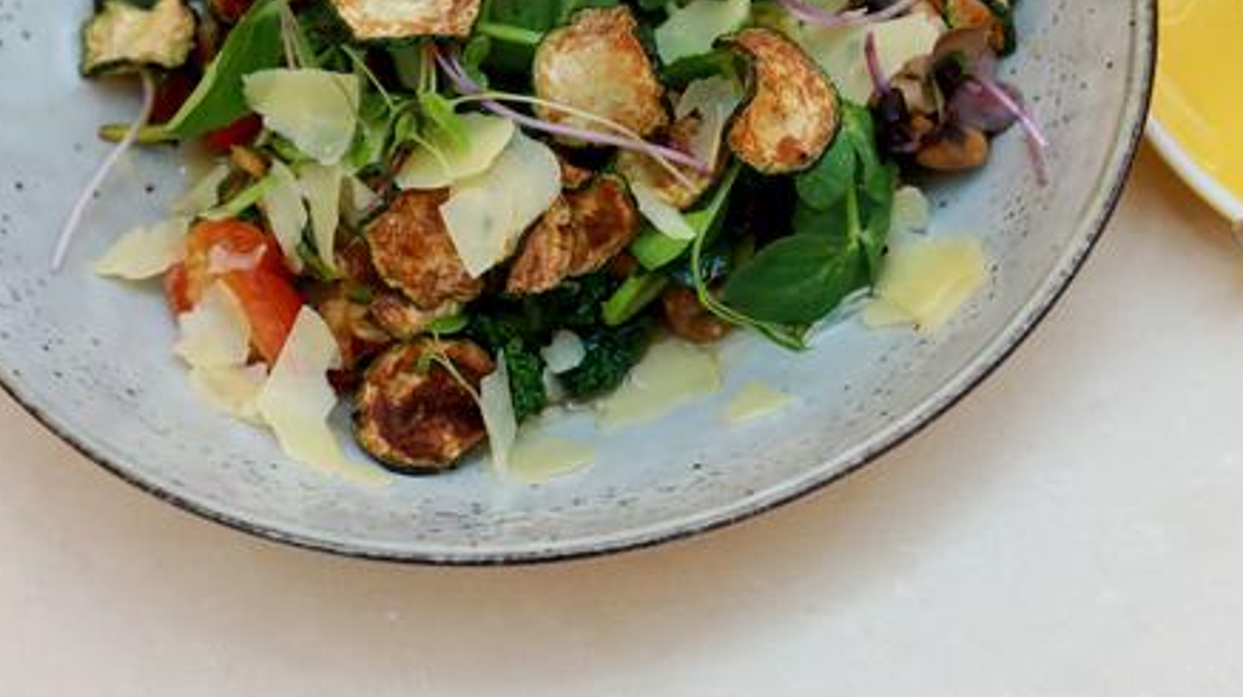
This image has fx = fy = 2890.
How far back from the lens is the diced tomato located at 240,274? Roughly is fine. Write numbers in words.
Answer: twenty-four inches
Can you tell how far the salad is from the camera? Roughly is fine. Write numbers in words.
Answer: twenty-four inches
Tell me how far into the scene the shaved cheese located at 308,402 sits, measured from the camera. Roughly is fine. Write numbers in words.
Answer: twenty-four inches
what depth is point 260,422 at
Roughly is fine. Write numbers in words.
Answer: twenty-four inches
i need the depth for point 817,1
Roughly is fine. Write numbers in words.
Answer: twenty-six inches
